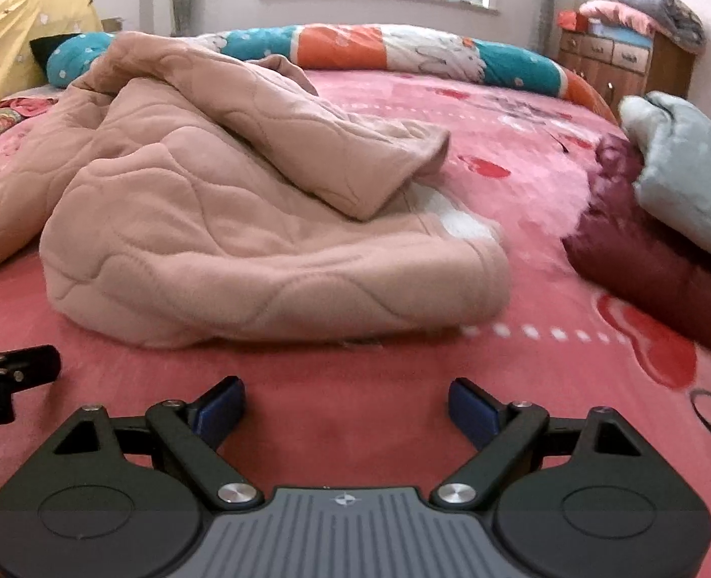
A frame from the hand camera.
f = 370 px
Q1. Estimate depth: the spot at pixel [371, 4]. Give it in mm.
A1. 1679 mm, roughly.

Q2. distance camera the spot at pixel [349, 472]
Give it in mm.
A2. About 120 mm from the camera.

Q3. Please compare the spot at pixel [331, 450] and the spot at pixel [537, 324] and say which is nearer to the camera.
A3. The spot at pixel [331, 450], I think.

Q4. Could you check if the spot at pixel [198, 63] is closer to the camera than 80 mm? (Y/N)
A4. N.

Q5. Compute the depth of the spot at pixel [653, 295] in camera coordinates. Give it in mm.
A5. Around 175 mm.

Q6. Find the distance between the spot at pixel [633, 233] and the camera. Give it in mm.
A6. Roughly 183 mm from the viewpoint.

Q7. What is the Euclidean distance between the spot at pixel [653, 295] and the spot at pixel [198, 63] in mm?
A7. roughly 308 mm

